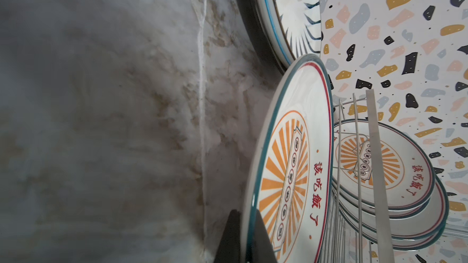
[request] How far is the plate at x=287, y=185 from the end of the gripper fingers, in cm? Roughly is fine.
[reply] Straight-line range from the fingertips to the plate at x=287, y=185: 7 cm.
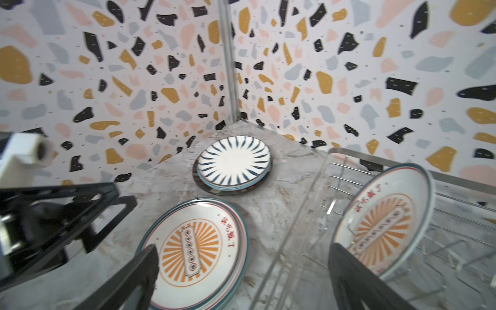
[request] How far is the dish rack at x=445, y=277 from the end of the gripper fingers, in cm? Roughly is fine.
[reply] Straight-line range from the fingertips to the dish rack at x=445, y=277: 38 cm.
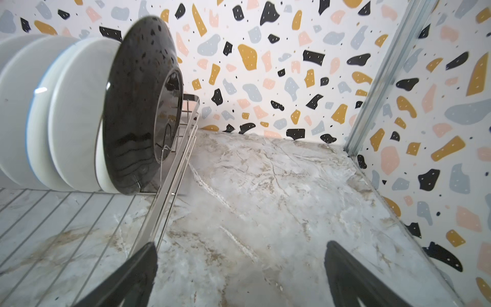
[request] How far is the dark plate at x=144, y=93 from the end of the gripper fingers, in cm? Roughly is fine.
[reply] Straight-line range from the fingertips to the dark plate at x=144, y=93: 17 cm.
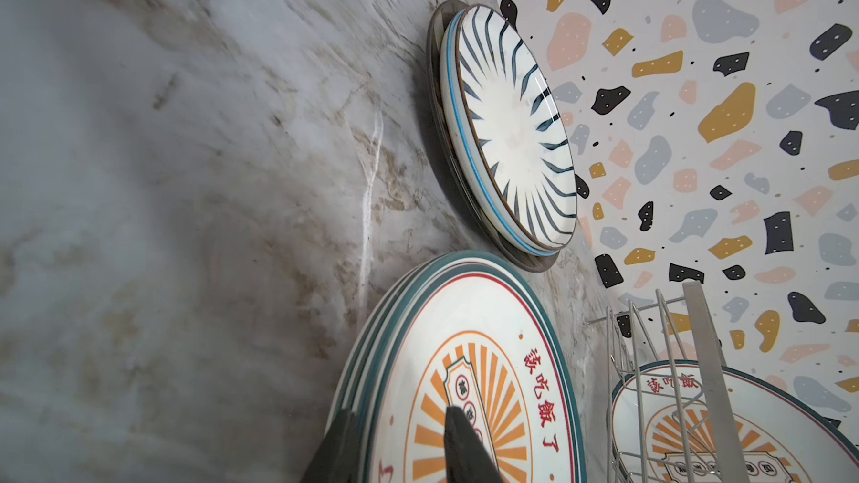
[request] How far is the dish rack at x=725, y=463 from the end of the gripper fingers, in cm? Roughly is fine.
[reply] Straight-line range from the fingertips to the dish rack at x=725, y=463: 27 cm.
